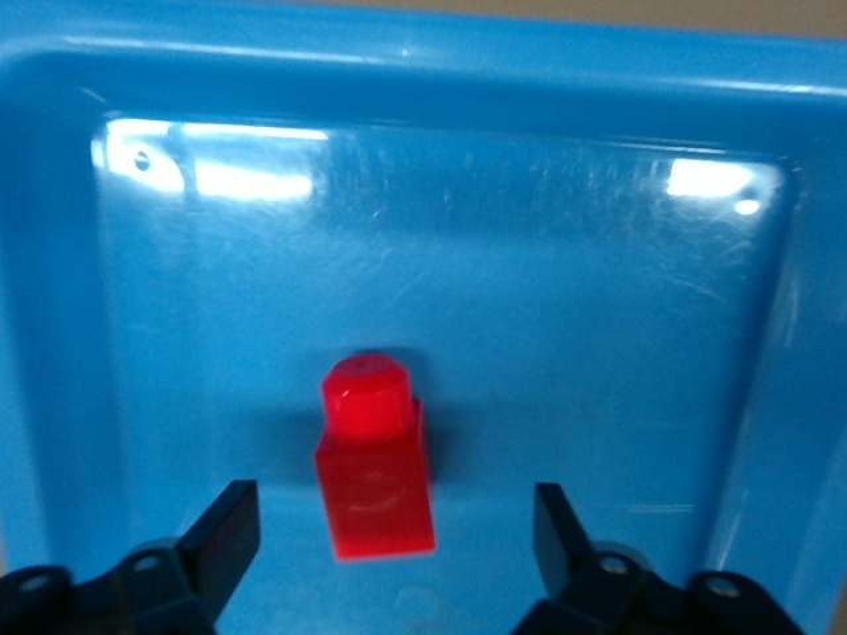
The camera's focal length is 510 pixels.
| the red block lateral displacement from the jaws | 0.4 cm left |
| TCP correction for the blue tray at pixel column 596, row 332 | 6.6 cm right; 5.8 cm up |
| TCP to the blue tray along tool axis | 1.0 cm |
| gripper line to the red block, vertical (wrist cam) | 2.3 cm up |
